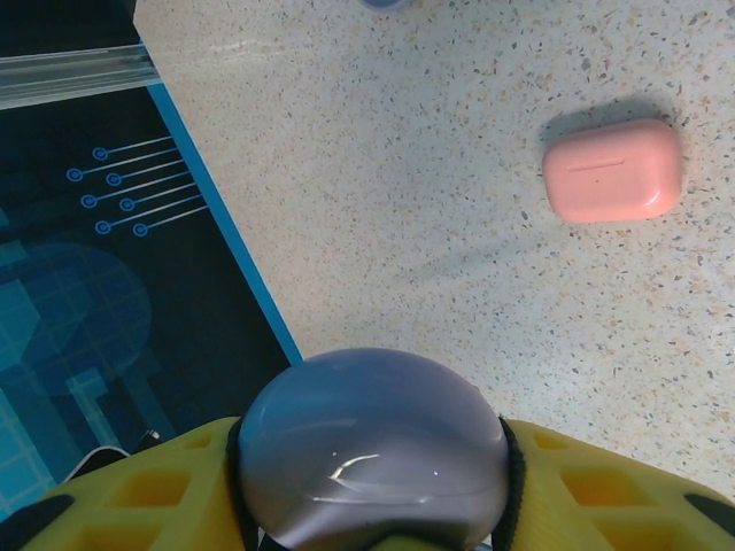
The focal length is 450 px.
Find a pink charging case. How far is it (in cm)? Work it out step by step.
Position in the image: (613, 172)
Edges: (606, 128), (621, 220)
Apparent span = sqrt((621 - 606)^2 + (220 - 128)^2) = 93 px
Physical span ≈ 4.3 cm
Distance = focal length * physical span / apparent span = 450 * 4.3 / 93 = 20.8 cm
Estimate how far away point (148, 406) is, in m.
0.557
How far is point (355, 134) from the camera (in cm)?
34.6
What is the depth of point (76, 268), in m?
0.546
